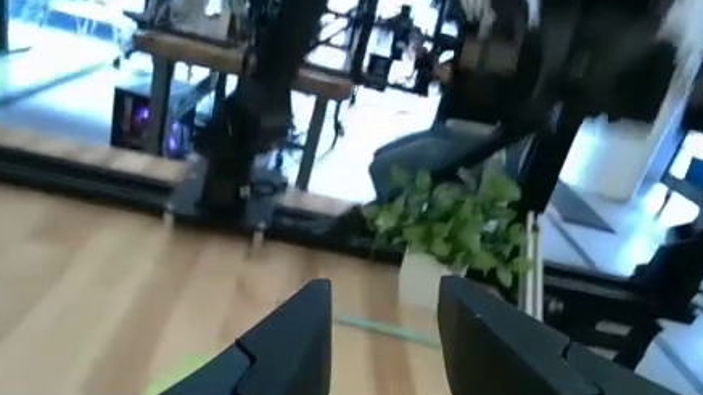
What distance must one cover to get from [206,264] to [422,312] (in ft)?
0.784

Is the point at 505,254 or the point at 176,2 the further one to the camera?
the point at 176,2

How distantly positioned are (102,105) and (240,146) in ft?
10.619

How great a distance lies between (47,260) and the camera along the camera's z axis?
0.482 meters

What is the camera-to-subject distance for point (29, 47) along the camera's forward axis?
396.0 centimetres

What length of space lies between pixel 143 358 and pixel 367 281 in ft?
0.889

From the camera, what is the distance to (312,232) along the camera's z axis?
25.31 inches

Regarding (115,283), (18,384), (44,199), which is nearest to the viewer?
(18,384)

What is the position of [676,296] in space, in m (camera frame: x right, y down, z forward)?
(0.458, 0.140, 0.735)

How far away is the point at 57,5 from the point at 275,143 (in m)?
4.180

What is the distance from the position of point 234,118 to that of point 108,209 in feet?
0.613

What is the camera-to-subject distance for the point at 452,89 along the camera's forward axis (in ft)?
1.216

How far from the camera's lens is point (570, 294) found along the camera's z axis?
71.0 cm

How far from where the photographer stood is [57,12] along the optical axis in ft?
12.845

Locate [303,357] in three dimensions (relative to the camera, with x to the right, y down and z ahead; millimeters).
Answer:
(-7, 22, 70)

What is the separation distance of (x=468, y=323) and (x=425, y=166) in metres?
0.529

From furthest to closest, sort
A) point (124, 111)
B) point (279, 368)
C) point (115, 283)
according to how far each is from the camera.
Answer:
point (124, 111), point (115, 283), point (279, 368)

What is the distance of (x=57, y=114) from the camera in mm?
3041

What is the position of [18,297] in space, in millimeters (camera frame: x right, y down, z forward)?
(-280, 85, 426)

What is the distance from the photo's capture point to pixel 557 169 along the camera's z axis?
610 mm

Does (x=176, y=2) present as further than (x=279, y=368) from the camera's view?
Yes

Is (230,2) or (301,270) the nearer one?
(301,270)

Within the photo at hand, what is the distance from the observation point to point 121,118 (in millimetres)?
2443
